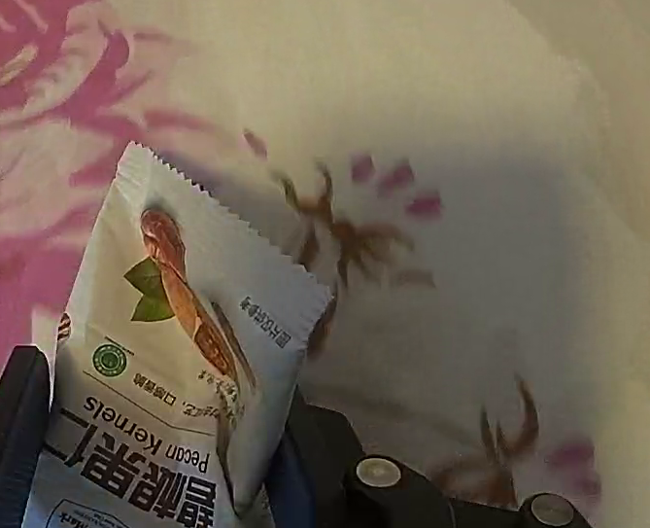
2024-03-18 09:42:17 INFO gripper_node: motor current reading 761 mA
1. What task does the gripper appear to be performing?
The gripper appears to be grasping or holding a snack packet above a patterned fabric surface.
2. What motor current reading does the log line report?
761 mA
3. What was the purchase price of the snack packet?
The photo cannot show its price.
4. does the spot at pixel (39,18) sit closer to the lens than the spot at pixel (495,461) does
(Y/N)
N.
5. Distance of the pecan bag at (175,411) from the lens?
9.9 centimetres.
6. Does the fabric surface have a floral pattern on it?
Yes, the fabric is decorated with a floral pattern.
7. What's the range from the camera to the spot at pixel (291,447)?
9.2 centimetres.
